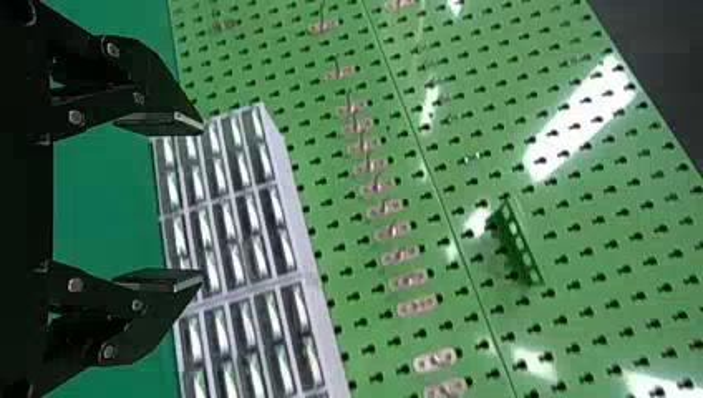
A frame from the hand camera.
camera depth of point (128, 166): 0.576 meters
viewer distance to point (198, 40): 0.920 meters
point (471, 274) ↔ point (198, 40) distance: 0.871 meters
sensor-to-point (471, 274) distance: 0.681 meters
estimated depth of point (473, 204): 0.721 meters
